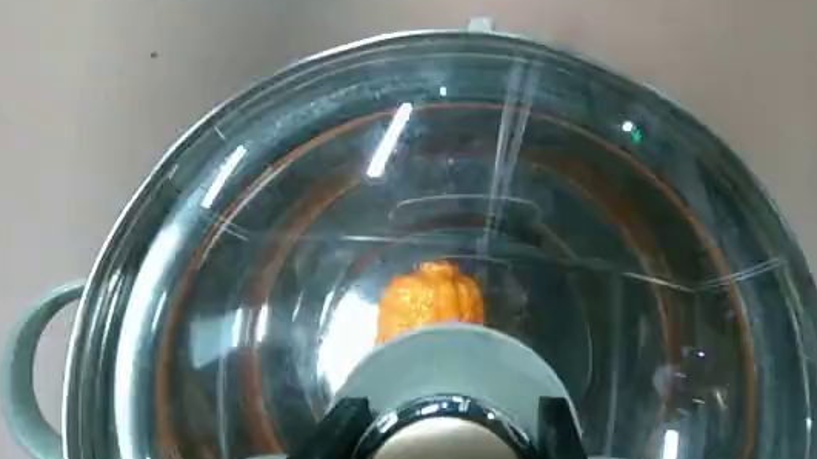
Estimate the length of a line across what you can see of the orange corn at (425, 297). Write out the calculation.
Physical span ≈ 4.2 cm
Opposite edges: (378, 307), (479, 287)
Span in the image = √((479 - 378)² + (307 - 287)²) = 103 px
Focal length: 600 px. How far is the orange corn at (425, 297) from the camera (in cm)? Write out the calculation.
Depth = focal length · physical span / span in the image = 600 · 4.2 / 103 = 24.5 cm
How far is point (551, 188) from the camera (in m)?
0.225
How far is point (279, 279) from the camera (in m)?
0.224
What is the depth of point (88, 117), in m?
0.321
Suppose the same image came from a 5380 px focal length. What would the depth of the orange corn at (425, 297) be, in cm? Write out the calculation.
Depth = focal length · physical span / span in the image = 5380 · 4.2 / 103 = 219.4 cm
